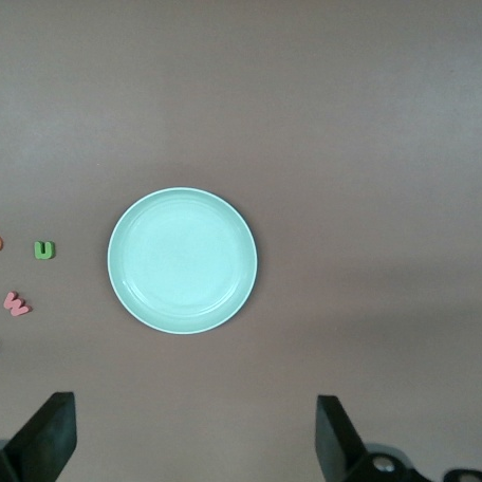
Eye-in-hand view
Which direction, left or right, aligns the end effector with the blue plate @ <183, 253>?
left
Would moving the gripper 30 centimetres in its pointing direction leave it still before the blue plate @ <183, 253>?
Yes
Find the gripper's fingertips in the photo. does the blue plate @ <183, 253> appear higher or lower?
Higher
